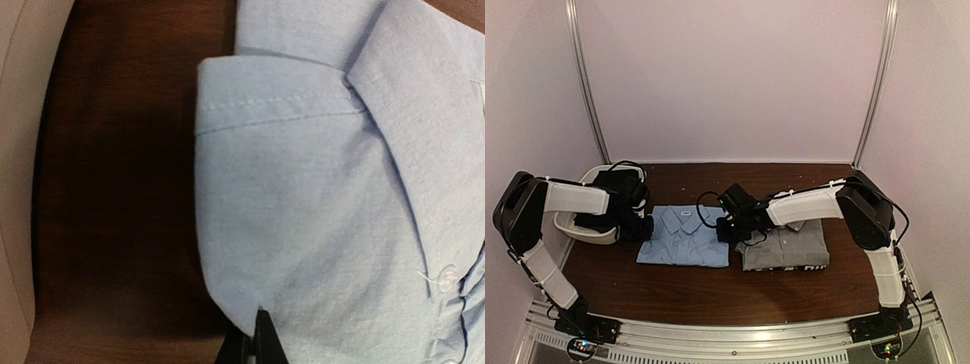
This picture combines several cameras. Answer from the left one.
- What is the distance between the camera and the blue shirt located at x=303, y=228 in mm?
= 86
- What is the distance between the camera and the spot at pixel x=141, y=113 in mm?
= 86
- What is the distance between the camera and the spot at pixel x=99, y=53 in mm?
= 80
